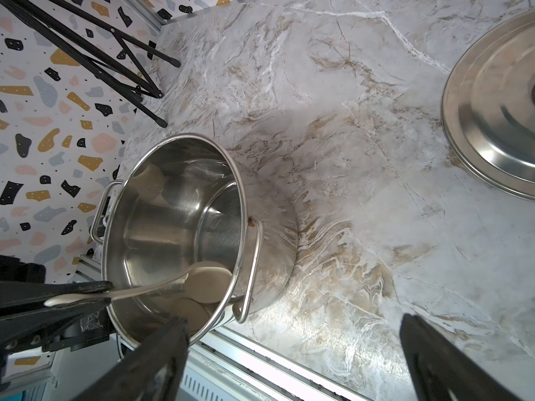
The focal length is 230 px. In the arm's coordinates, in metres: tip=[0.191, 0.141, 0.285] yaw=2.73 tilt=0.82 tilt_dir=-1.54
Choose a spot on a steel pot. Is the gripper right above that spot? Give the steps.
Steel pot: pixel (147, 223)
Going straight down, the gripper lands at: (375, 282)
Offset right in the picture ≈ -0.375 m
Offset up in the picture ≈ 0.089 m
Picture right, in the arm's axes = (cos(yaw), sin(yaw)) = (cos(2.73), sin(2.73)) = (-0.916, 0.400)
Picture up, in the arm's axes = (-sin(yaw), cos(yaw)) = (-0.400, -0.916)
Move = offset right · picture right + offset up · picture up = -0.375 · (-0.916, 0.400) + 0.089 · (-0.400, -0.916) = (0.308, -0.232) m
Goal = tip + move = (0.191, 0.141) + (0.308, -0.232) = (0.499, -0.091) m
Distance to move = √(0.308² + (-0.232)²) = 0.386 m
Lined up (within 0.02 m)? 0.386 ≥ 0.02, so no
